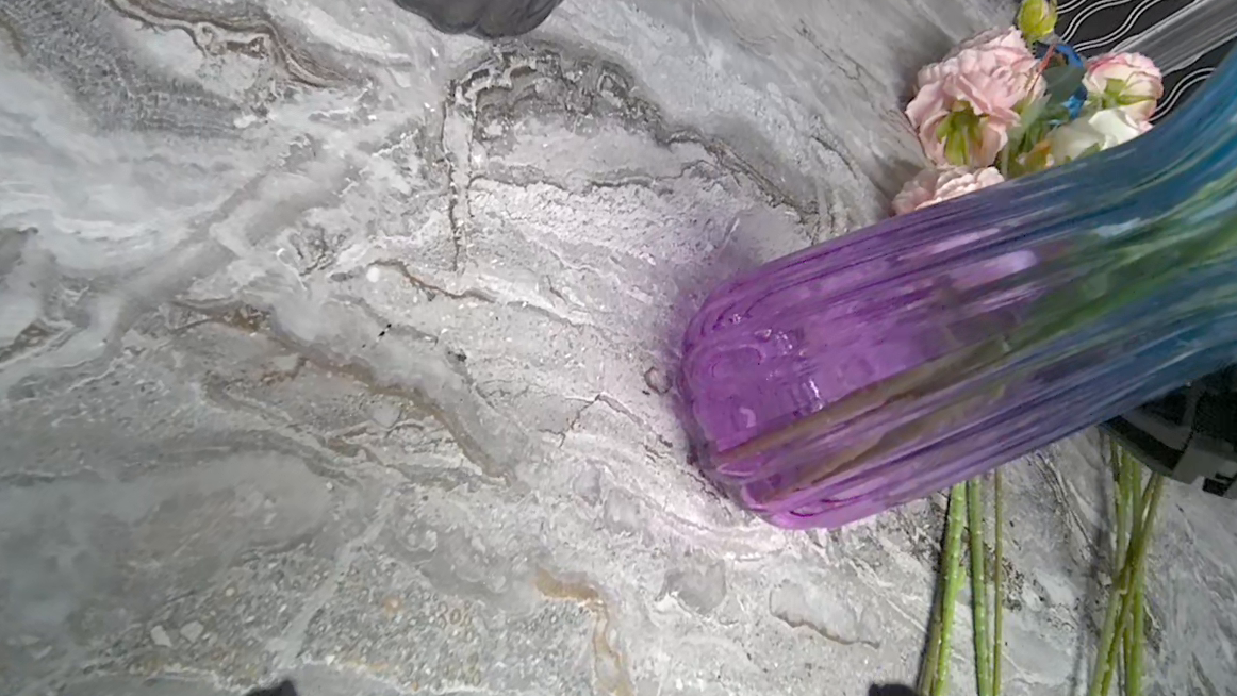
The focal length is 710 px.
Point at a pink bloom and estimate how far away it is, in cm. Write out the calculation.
Pixel: (980, 83)
Edges: (920, 138), (1038, 64)
Size in the image = sqrt((1038 - 920)^2 + (138 - 64)^2) = 139 px
Actual size ≈ 10.2 cm
Distance = focal length * actual size / size in the image = 710 * 10.2 / 139 = 52.1 cm
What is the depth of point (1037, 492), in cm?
43.6
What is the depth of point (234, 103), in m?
0.244
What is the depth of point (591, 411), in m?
0.280
